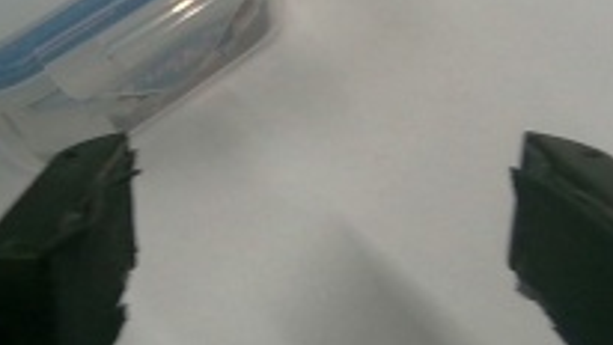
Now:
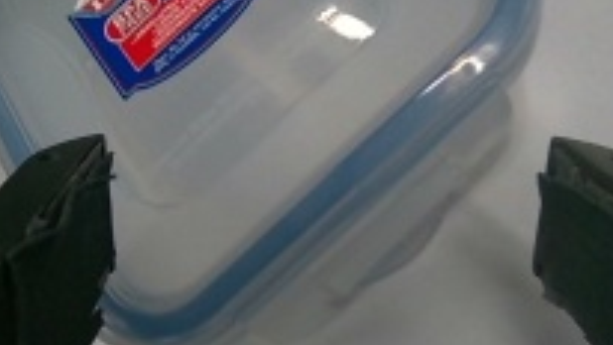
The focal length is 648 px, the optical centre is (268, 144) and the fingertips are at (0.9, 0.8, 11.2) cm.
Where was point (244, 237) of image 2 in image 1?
[50, 10]
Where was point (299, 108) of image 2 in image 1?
out of view
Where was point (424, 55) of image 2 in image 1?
out of view
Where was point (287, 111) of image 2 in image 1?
out of view
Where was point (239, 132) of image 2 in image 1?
out of view
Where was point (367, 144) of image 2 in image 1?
out of view
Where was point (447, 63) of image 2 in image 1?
out of view
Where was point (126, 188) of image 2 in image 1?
out of view
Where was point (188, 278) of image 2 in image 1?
out of view
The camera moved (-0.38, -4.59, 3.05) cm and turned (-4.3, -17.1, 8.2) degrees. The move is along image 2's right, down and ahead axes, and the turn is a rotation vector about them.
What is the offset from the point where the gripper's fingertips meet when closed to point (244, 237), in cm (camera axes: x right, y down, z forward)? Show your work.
In image 1: (50, 10)
Lens distortion: small
With the camera's turn undone = (50, 10) rotated by (4.3, 17.1, -8.2) degrees = (229, -15)
Disparity in y = -15 - 237 = -252 px
Pixels from centre = -15 - 144 = -159 px
Depth = (focal length × move down - pixels from centre × move ahead) / disparity = (648 × (-4.59) - (-159) × 3.05) / (-252) = (-2974.32 - (-484.95)) / (-252) = -2489.37 / (-252) = 9.9 cm
Right of the camera = (x - centre x) × depth / focal length = (244 - 268) × 9.9 / 648 = -0.4 cm
Down from the camera = (y - centre y) × depth / focal length = (237 - 144) × 9.9 / 648 = 1.4 cm
Offset = (right, down, depth) - fingertips = (-0.4, 1.4, 9.9) - (0.9, 0.8, 11.2) = (-1.3, 0.6, -1.3) cm
Between the fingers? yes
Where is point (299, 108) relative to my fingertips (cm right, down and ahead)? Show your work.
In image 1: out of view, so can't triangulate
Estimated depth ≈ 10.3 cm
Right of the camera = (x - centre x) × depth / focal length = (299 - 268) × 10.3 / 648 = 0.5 cm
Down from the camera = (y - centre y) × depth / focal length = (108 - 144) × 10.3 / 648 = -0.6 cm
Offset = (right, down, depth) - fingertips = (0.5, -0.6, 10.3) - (0.9, 0.8, 11.2) = (-0.4, -1.4, -0.9) cm
Between the fingers? maybe
